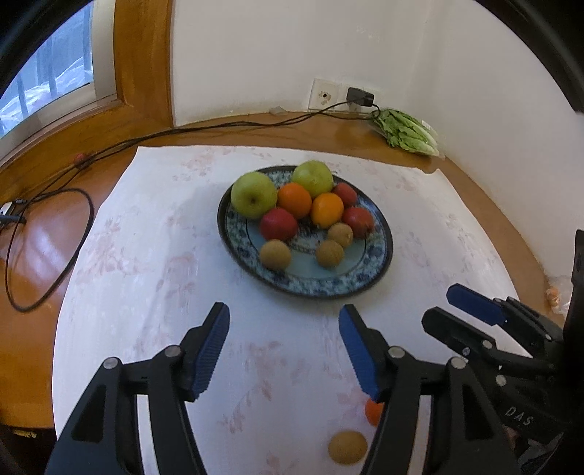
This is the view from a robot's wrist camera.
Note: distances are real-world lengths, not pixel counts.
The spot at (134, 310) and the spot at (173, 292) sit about 3.7 cm from each other.
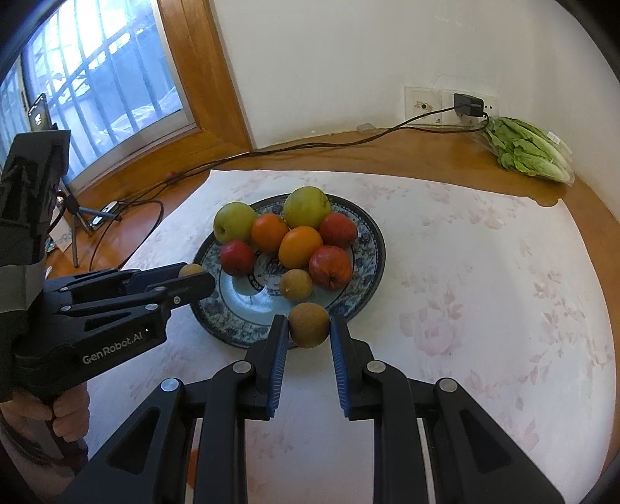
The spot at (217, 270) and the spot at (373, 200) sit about 18.3 cm from each other.
